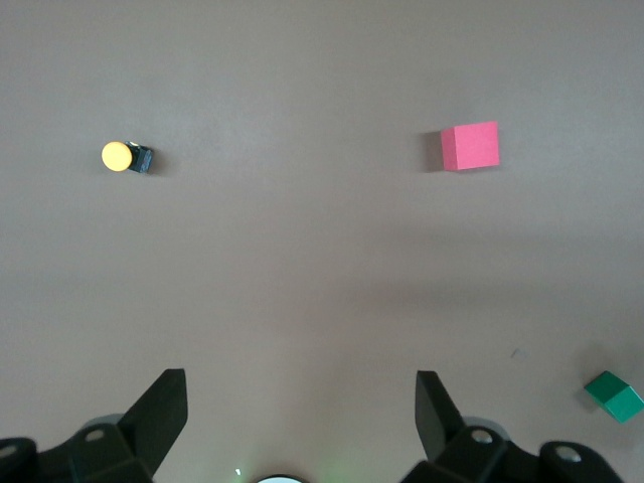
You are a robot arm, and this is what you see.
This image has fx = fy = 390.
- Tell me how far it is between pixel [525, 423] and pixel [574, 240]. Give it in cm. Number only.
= 32.5
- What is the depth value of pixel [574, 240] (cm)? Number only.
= 61.8
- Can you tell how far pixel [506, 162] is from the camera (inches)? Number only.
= 23.4
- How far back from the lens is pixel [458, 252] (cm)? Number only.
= 61.8
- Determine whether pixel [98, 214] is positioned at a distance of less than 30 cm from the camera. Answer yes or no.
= No.
